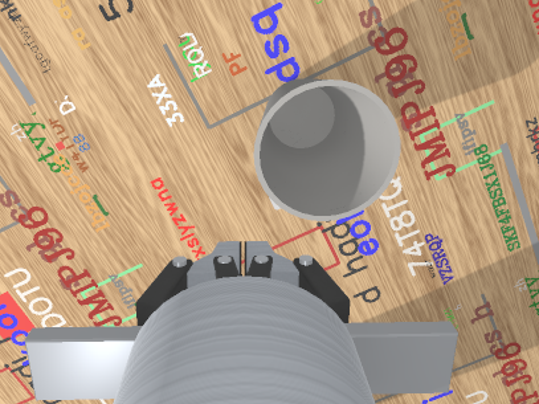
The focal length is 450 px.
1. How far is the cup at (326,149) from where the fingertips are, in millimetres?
157 mm.
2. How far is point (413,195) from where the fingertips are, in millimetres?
214 mm.
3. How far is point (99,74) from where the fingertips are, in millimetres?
199 mm.
